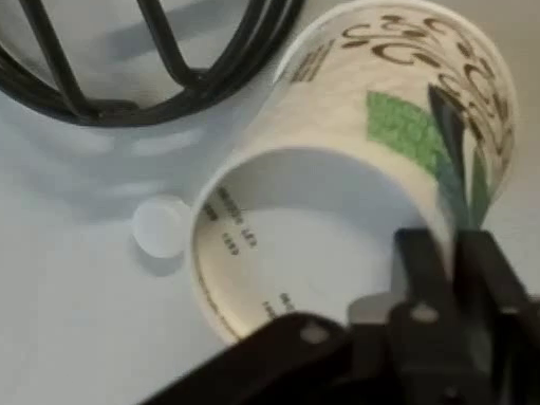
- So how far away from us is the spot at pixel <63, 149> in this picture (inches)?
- 14.0 inches
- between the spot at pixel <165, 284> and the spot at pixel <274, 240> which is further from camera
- The spot at pixel <165, 284>
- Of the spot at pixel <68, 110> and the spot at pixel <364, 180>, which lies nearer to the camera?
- The spot at pixel <364, 180>
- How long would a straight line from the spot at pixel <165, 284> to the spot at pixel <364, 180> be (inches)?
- 8.2 inches
